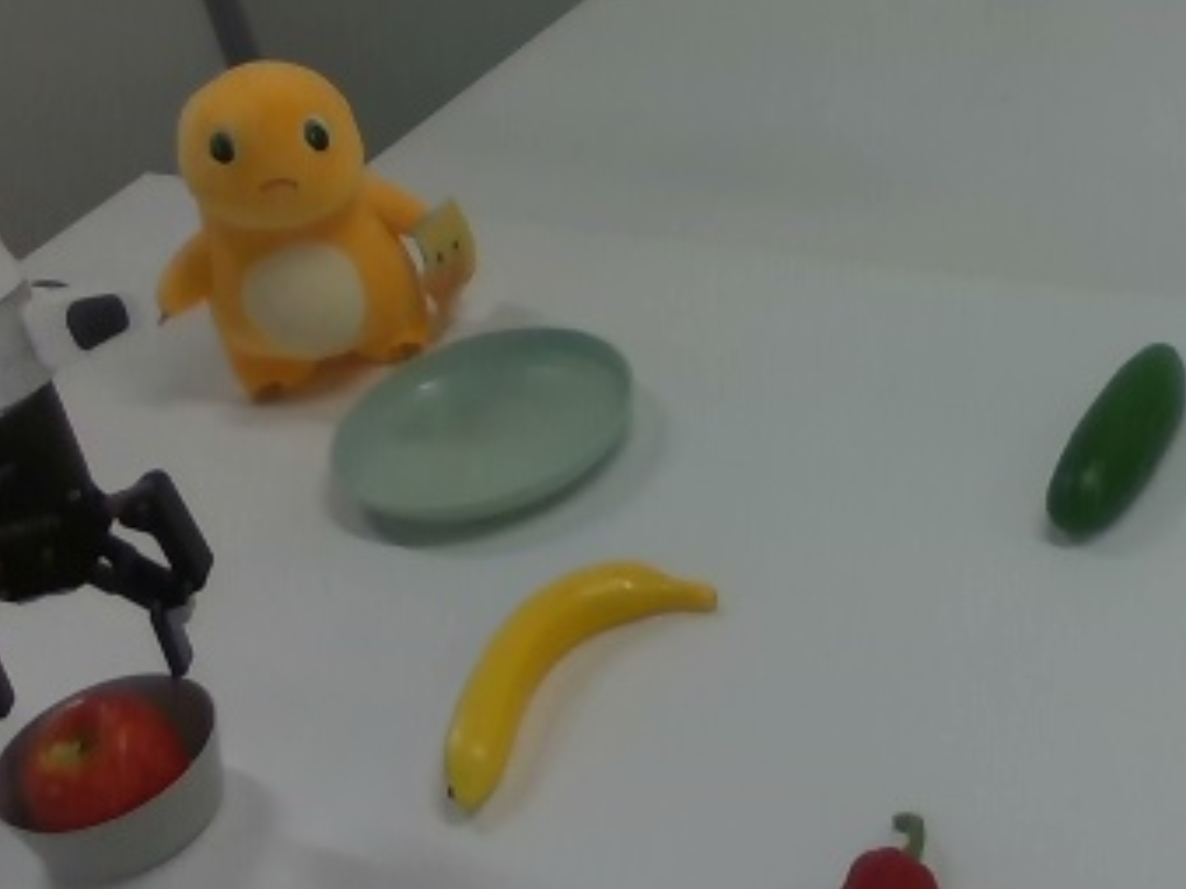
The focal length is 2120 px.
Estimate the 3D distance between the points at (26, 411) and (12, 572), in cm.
8.8
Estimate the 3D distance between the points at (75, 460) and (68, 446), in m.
0.008
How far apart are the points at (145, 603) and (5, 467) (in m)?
0.10
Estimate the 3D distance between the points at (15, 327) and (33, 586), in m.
0.14
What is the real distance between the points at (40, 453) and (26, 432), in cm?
1.3
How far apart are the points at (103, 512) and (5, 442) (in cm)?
6.5
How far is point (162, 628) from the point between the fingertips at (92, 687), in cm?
5.8
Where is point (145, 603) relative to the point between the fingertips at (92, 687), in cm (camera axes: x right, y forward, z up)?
3.6, -3.0, 4.6
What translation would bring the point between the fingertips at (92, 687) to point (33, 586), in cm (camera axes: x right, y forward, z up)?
-1.6, -3.8, 5.6
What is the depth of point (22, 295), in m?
0.99
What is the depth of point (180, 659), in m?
1.07
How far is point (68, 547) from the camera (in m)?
1.03
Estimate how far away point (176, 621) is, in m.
1.07
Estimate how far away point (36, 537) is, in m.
1.03
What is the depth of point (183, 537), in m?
1.05
